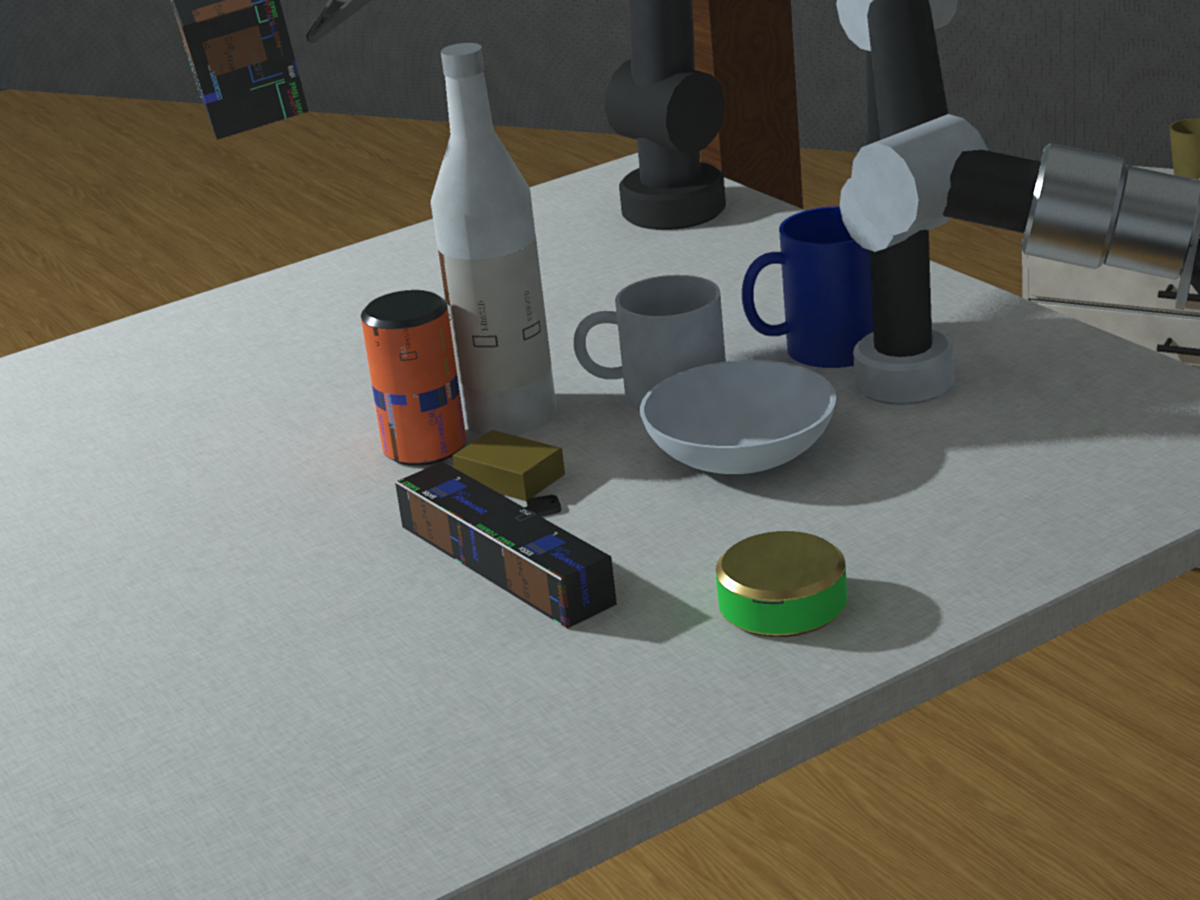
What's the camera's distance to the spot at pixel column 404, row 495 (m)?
I'd estimate 1.56m.
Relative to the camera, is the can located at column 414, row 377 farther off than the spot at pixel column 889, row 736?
nope
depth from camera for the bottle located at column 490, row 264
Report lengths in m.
The camera is 1.64m from the bottle located at column 490, row 264.
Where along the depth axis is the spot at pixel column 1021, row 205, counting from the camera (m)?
That's 1.33m.
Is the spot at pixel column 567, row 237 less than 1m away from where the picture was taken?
nope
